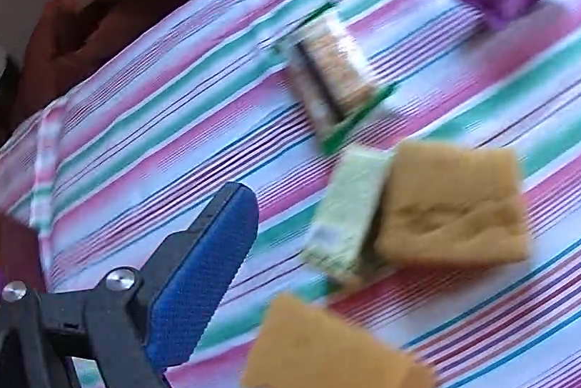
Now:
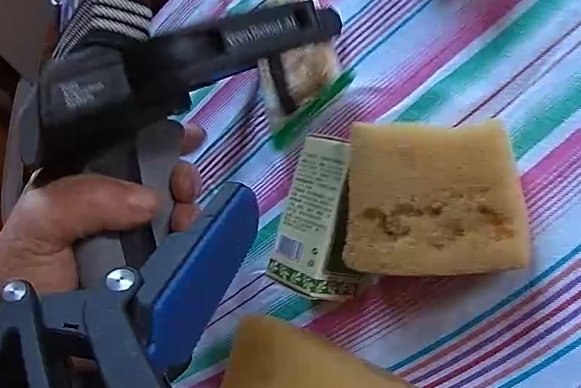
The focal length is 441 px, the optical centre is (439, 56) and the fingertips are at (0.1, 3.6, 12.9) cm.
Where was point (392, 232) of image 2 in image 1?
[422, 227]
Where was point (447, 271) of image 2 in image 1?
[463, 261]
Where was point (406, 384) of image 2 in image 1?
[415, 361]
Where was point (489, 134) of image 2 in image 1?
[504, 158]
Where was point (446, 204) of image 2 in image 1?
[471, 206]
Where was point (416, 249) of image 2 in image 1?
[442, 242]
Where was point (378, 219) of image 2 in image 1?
[413, 215]
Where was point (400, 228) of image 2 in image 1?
[430, 223]
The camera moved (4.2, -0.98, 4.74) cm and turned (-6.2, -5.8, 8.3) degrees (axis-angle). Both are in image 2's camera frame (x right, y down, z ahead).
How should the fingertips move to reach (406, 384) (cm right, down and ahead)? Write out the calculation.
Match in image 1: (415, 361)
Lens distortion: too large to triangulate
Depth ≈ 14.4 cm
Right of the camera ≈ -1.4 cm
Down from the camera ≈ 13.5 cm
From the fingertips = (right, down, depth) - fingertips = (-1.4, 13.5, 14.4) - (0.1, 3.6, 12.9) = (-1.5, 9.9, 1.5) cm
Would closing now pinch that exact spot? no
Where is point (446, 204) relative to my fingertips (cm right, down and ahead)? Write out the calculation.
Match in image 1: (471, 206)
Lens distortion: small
Without the rotation = (471, 206) rotated by (6.2, 5.8, -8.3) degrees = (532, 147)
Disparity in x = 532 - 446 = 86 px
Pixels from centre = 532 - 439 = 93 px
Depth = (focal length · move right - pixels from centre · move ahead) / disparity = (441 · 4.2 - 93 · 4.74) / 86 = (1852.2 - 440.82) / 86 = 1411.38 / 86 = 16.4 cm
Right of the camera ≈ 0.3 cm
Down from the camera ≈ 5.7 cm
From the fingertips = (right, down, depth) - fingertips = (0.3, 5.7, 16.4) - (0.1, 3.6, 12.9) = (0.2, 2.1, 3.5) cm
Would closing now pinch that exact spot? no
